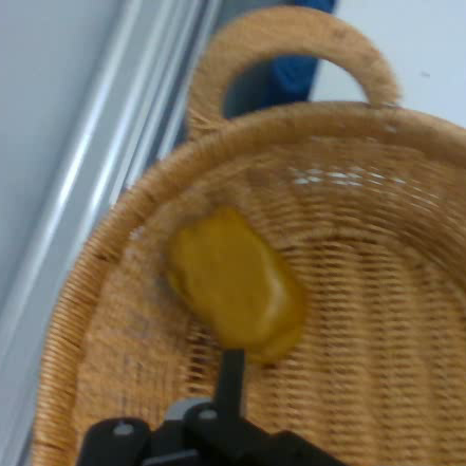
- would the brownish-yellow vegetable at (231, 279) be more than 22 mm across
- Yes
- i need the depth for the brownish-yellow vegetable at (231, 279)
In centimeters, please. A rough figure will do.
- The camera is 32 cm from the brownish-yellow vegetable at (231, 279).
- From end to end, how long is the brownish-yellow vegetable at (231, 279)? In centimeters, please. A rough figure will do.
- around 8 cm
